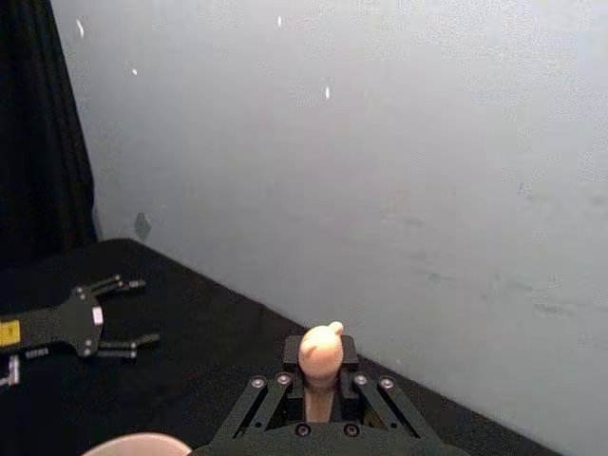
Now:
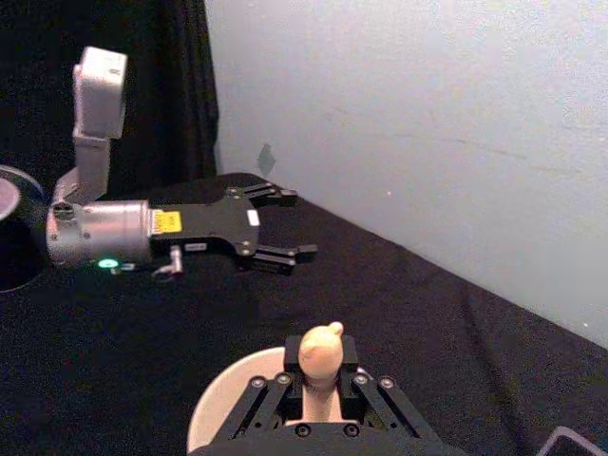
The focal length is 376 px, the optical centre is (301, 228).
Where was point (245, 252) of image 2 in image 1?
[87, 352]
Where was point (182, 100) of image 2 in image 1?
[51, 168]
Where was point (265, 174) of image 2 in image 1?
[143, 239]
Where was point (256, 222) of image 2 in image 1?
[100, 319]
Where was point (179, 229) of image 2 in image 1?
[17, 339]
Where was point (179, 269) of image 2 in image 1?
[16, 380]
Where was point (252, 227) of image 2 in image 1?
[95, 325]
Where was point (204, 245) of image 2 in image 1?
[46, 350]
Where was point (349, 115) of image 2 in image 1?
[209, 191]
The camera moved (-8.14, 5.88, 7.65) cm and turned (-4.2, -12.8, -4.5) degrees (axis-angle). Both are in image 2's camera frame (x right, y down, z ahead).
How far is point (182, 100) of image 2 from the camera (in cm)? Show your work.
Match in image 1: (51, 168)
Lens distortion: small
With the camera's turn undone = (51, 168) rotated by (4.2, 12.8, 4.5) degrees = (161, 133)
Disparity in y = 133 - 100 = 33 px
Pixels from centre = 133 - 228 = -95 px
Depth = (focal length * move down - pixels from centre * move ahead) / disparity = (376 * 5.88 - (-95) * 7.65) / 33 = (2210.88 - (-726.75)) / 33 = 2937.63 / 33 = 89.0 cm
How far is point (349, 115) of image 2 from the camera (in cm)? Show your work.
Match in image 1: (209, 191)
Lens distortion: small
With the camera's turn undone = (209, 191) rotated by (4.2, 12.8, 4.5) degrees = (298, 161)
Disparity in x = 298 - 349 = -51 px
Pixels from centre = 298 - 301 = -3 px
Depth = (focal length * move right - pixels from centre * move ahead) / disparity = (376 * (-8.14) - (-3) * 7.65) / (-51) = (-3060.64 - (-22.95)) / (-51) = -3037.69 / (-51) = 59.6 cm
